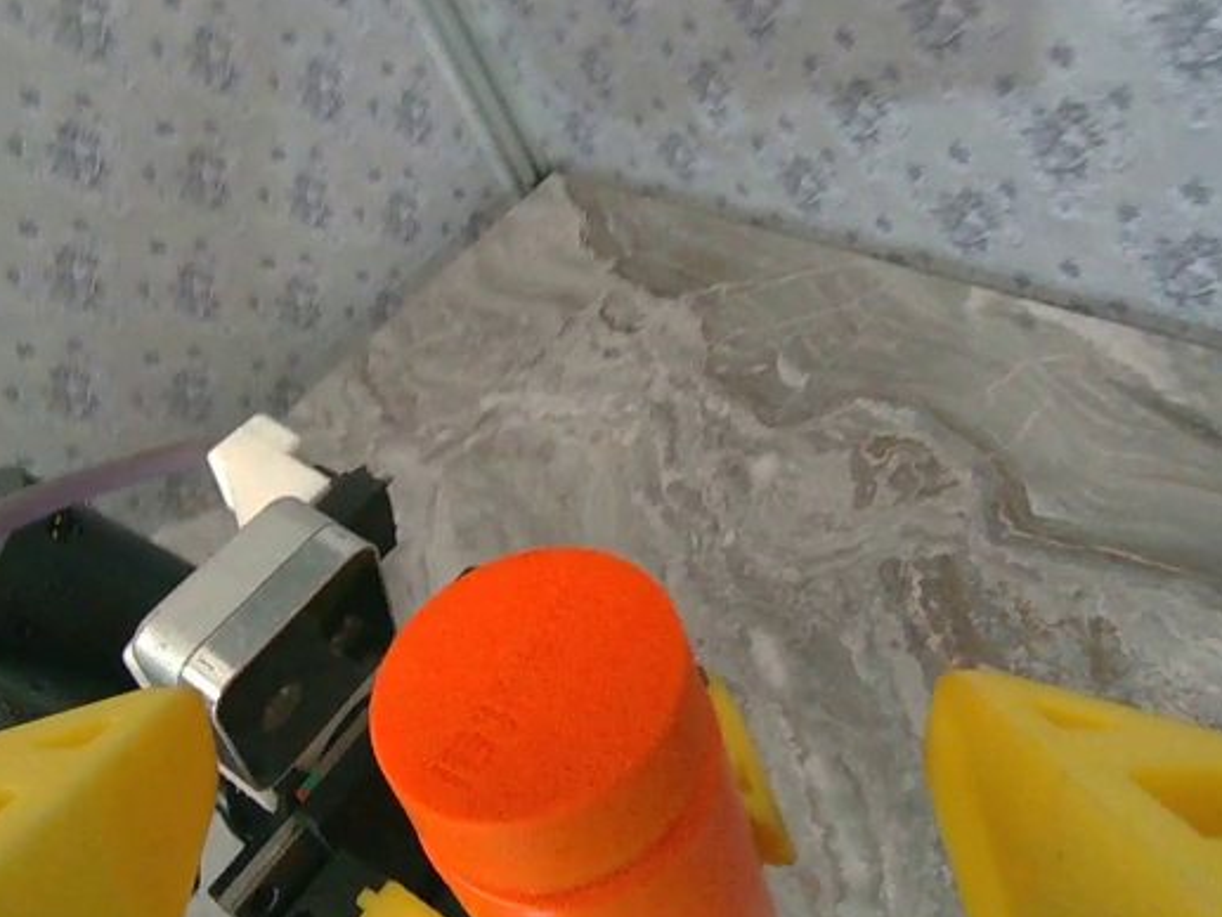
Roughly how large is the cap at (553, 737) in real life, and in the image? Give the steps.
Real size ≈ 5.0 cm
Endpoints: (471, 573), (619, 869)
Size in pixels = √((619 - 471)² + (869 - 573)²) = 331 px
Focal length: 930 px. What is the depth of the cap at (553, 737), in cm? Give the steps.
Distance from the camera = focal length · real size / size in pixels = 930 · 5.0 / 331 = 14.0 cm
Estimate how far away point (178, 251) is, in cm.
69.5
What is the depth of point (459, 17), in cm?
75.8
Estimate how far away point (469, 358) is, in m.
0.68
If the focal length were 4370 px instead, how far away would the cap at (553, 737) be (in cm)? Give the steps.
Distance from the camera = focal length · real size / size in pixels = 4370 · 5.0 / 331 = 66.0 cm
